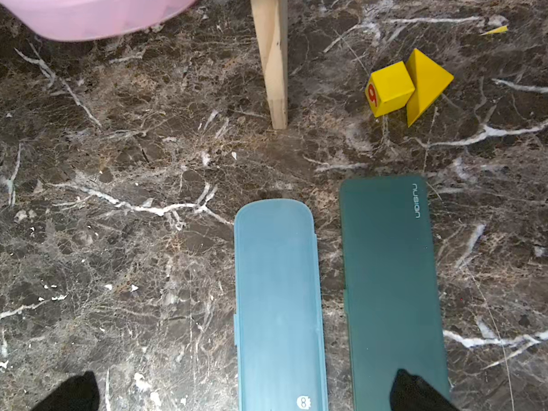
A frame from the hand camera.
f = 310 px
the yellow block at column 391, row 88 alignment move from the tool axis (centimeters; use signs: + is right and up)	(13, 6)
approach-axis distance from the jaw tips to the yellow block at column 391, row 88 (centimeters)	22
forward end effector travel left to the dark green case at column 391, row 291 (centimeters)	14
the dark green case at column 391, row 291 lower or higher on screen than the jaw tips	higher
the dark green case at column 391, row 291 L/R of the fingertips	right
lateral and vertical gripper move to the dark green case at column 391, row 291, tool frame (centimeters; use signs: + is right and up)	(12, -8)
